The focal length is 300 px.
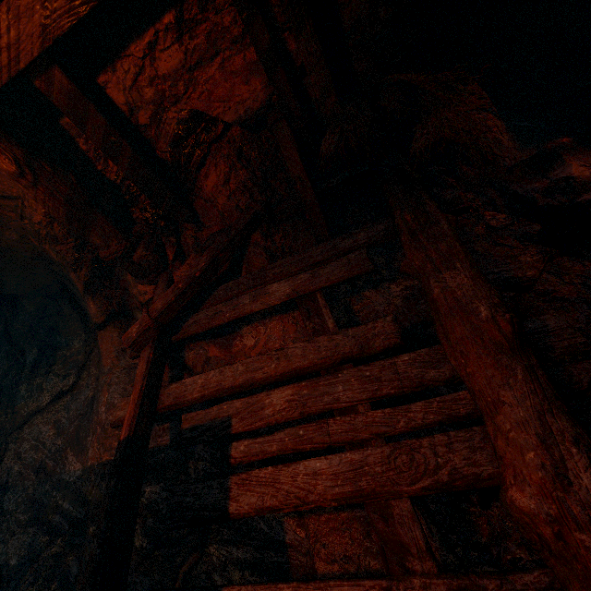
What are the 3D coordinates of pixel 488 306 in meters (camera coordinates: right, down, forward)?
(1.01, 0.06, 1.54)

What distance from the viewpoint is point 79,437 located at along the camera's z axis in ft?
11.7

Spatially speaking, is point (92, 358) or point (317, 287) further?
point (92, 358)

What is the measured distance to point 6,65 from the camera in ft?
7.11

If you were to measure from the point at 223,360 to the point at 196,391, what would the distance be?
1.90 feet

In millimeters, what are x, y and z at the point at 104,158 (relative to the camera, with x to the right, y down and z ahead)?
(-2039, -1467, 3160)

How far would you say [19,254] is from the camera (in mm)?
3996

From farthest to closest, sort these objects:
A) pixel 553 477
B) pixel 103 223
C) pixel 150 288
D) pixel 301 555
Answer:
pixel 150 288, pixel 103 223, pixel 301 555, pixel 553 477

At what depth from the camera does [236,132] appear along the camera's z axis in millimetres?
2936

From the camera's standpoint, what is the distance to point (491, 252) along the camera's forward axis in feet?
8.04

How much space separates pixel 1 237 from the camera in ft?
12.3

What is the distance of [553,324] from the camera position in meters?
1.63

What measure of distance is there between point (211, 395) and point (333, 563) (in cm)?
144

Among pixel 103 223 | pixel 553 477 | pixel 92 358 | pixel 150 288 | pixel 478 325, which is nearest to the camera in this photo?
pixel 553 477

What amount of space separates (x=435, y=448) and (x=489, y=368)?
0.50 metres

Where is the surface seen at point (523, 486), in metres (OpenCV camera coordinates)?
(0.88, 0.74, 1.14)

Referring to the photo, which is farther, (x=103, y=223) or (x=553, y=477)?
(x=103, y=223)

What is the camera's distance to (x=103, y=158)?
3158 millimetres

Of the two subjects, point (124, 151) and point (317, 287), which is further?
point (124, 151)

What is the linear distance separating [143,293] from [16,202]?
5.78ft

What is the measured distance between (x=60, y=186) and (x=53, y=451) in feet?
10.5

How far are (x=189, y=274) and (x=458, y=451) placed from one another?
2515mm

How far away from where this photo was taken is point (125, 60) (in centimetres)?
250
